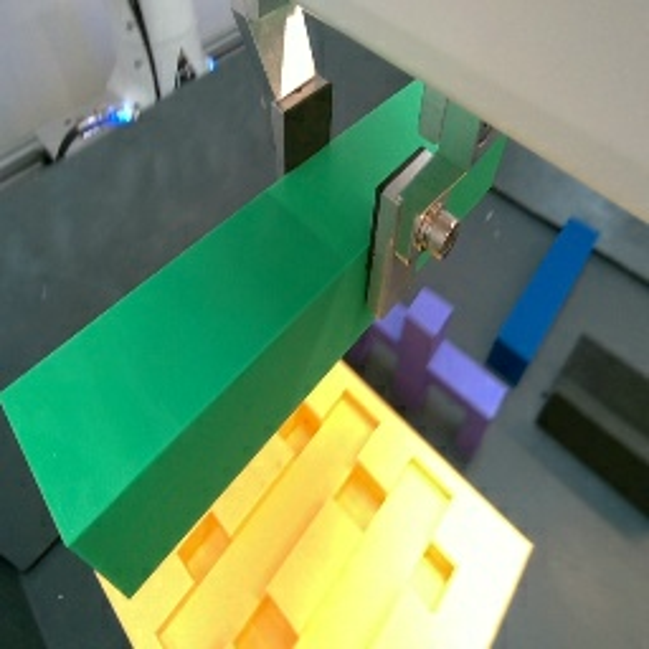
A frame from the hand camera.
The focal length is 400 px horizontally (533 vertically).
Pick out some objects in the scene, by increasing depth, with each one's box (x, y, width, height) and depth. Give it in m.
yellow board with slots: [99, 363, 433, 286]; 0.302 m
purple plastic block: [393, 289, 61, 119]; 0.340 m
purple plastic block: [426, 340, 81, 116]; 0.355 m
black rectangular block: [537, 337, 112, 178]; 0.403 m
blue rectangular block: [487, 218, 111, 167]; 0.412 m

